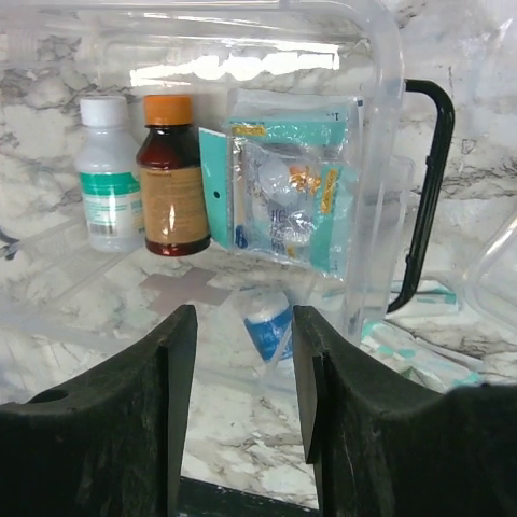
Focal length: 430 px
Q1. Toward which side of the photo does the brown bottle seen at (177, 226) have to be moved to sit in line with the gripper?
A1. Right

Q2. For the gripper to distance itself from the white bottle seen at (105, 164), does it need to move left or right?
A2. Right

